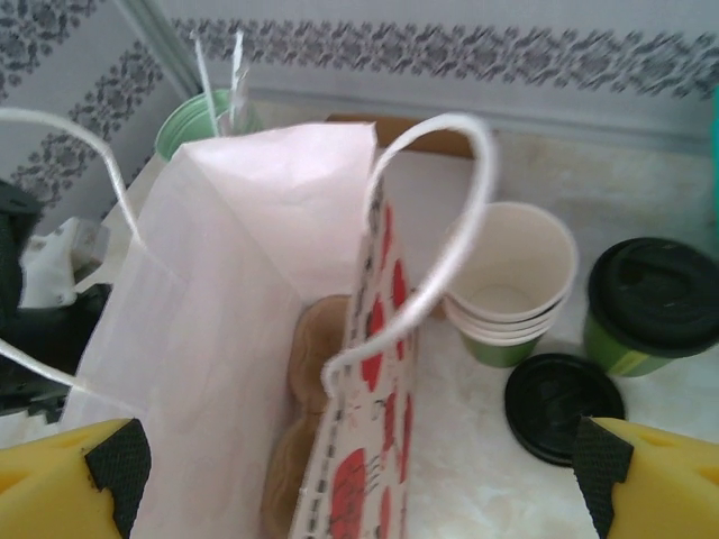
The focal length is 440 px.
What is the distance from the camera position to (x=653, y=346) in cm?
28.4

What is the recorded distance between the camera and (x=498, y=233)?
1.087 ft

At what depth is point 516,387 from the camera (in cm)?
37.0

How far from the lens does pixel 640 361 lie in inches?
12.41

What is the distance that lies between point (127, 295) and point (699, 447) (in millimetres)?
227

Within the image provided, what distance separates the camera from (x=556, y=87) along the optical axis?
0.52 metres

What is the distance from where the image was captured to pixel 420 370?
42.7cm

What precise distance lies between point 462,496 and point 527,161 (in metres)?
0.37

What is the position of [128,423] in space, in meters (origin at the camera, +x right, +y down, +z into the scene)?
(-0.046, 0.030, 0.088)

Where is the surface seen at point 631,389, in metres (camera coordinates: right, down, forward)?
(0.233, 0.098, 0.375)

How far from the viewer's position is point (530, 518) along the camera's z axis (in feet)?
1.14

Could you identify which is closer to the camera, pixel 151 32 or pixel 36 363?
pixel 36 363

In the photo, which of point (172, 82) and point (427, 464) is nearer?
point (427, 464)

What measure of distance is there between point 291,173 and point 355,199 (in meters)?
0.04

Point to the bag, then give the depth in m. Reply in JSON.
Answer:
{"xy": [258, 292], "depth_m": 0.348}

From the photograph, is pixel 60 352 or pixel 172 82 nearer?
pixel 60 352

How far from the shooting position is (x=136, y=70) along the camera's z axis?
2.279 feet
